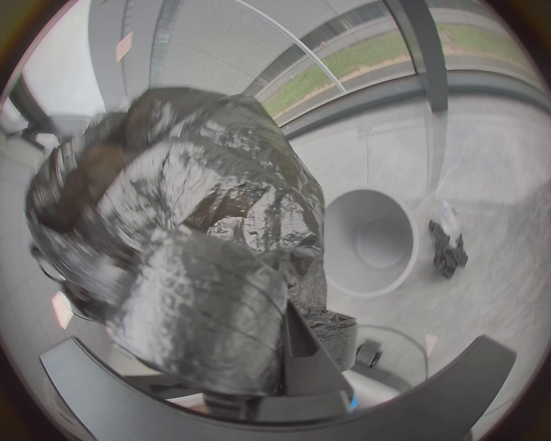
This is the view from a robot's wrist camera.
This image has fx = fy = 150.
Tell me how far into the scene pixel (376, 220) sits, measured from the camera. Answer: 43.1 centimeters
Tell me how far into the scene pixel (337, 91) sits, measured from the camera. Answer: 50.0 centimeters
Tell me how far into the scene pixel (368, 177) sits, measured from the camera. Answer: 47.4 centimeters
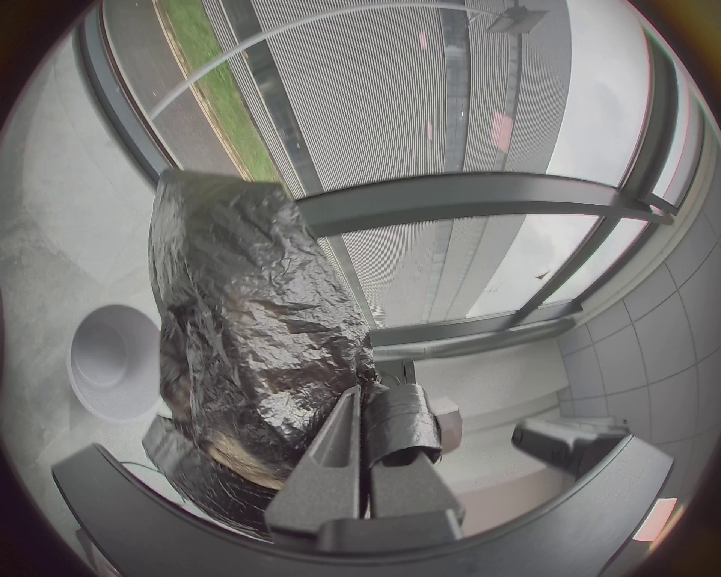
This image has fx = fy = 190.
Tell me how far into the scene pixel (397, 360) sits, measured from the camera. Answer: 191.0 centimeters
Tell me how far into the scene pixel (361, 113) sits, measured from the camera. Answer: 43.9 centimeters
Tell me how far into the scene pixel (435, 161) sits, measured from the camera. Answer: 55.2 centimeters
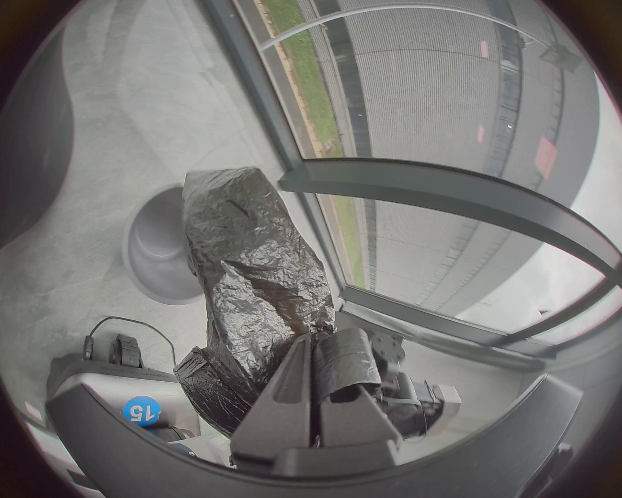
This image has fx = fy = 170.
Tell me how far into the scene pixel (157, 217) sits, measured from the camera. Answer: 35.5 centimeters
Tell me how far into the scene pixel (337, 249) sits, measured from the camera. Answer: 135.8 centimeters
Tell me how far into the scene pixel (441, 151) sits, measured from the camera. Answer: 42.0 centimeters
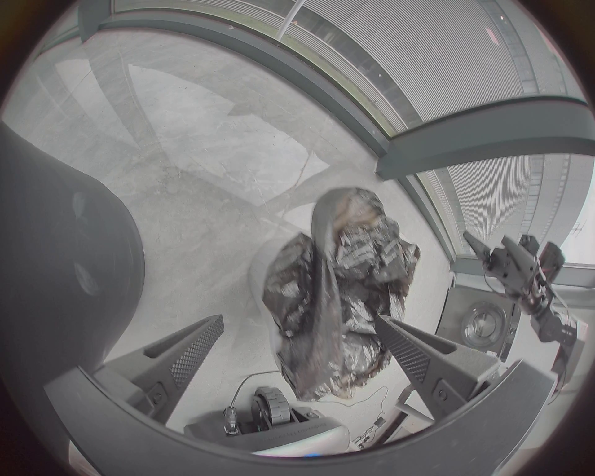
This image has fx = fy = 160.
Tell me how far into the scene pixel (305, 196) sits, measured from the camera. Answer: 41.4 centimeters
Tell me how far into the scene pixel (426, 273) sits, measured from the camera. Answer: 85.1 centimeters
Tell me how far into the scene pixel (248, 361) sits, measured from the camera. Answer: 35.2 centimeters
